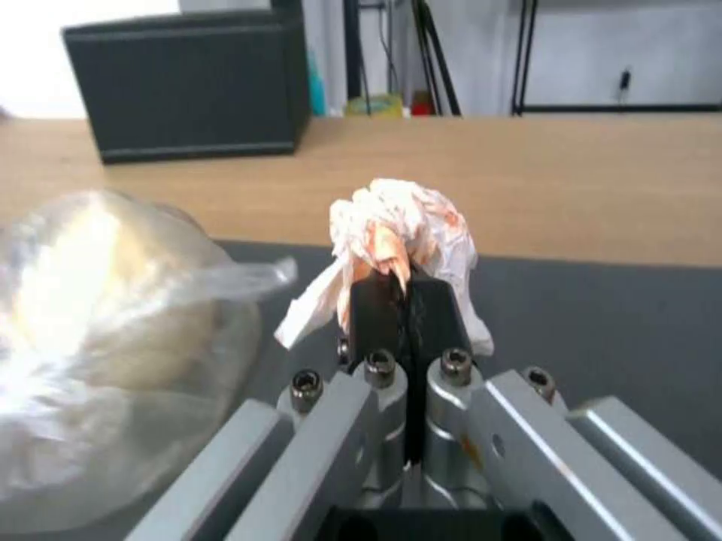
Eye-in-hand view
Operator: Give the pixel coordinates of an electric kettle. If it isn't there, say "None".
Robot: None
